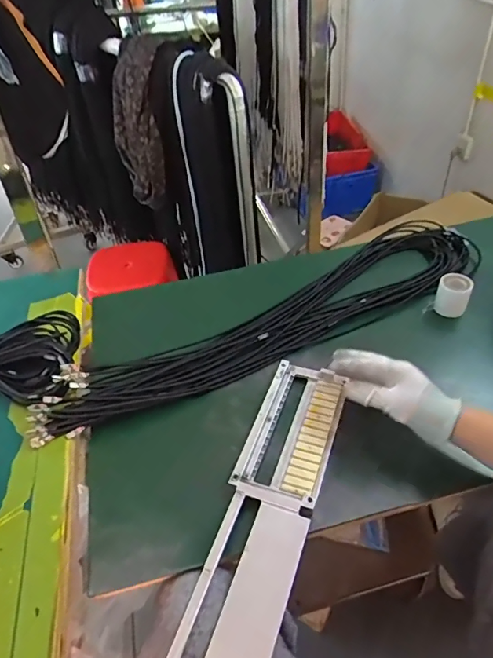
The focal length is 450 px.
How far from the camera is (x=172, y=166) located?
1167mm

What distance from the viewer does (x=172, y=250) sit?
152.0cm

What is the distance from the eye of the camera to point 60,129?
3.605ft

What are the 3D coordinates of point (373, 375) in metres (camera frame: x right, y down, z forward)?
(0.153, 0.056, 0.536)

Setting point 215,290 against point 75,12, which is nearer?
point 215,290

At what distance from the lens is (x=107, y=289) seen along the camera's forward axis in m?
1.447

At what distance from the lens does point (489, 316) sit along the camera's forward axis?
27.24 inches

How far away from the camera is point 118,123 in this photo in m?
1.195

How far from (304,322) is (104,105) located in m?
1.057

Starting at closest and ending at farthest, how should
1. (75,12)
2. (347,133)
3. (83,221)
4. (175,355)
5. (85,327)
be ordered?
(175,355) < (85,327) < (75,12) < (83,221) < (347,133)

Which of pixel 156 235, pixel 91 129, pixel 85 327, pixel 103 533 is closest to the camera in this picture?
pixel 103 533

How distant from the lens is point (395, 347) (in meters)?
0.690

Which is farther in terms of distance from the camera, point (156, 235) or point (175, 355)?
point (156, 235)

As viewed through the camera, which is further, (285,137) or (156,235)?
(156,235)

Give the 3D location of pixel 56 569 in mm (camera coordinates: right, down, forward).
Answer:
(-194, 247, 456)

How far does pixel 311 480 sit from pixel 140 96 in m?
0.969

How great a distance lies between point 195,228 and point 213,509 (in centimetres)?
85.7

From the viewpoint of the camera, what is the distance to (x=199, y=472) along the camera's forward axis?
0.631 meters

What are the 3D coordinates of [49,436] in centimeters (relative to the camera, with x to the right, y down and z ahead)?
(-24.7, 13.5, 56.2)

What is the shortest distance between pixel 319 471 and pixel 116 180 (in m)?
1.301

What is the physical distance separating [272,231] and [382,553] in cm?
132.8

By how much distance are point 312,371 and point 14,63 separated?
0.976m

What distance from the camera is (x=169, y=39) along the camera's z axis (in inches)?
41.56
